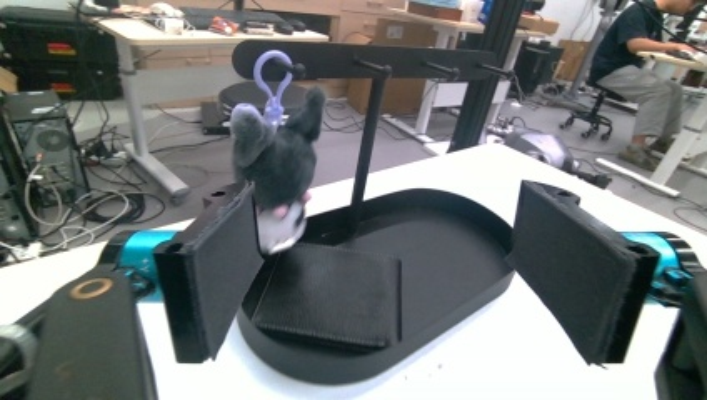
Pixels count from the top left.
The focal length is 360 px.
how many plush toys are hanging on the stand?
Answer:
Just one.
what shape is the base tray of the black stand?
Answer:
It's an oval with rounded ends.
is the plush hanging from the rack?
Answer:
Yes, by its clip.
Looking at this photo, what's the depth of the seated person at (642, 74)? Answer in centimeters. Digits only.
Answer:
258.6
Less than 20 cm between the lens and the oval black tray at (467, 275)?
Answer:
no
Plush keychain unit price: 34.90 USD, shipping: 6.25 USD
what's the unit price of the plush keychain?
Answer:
34.90 USD
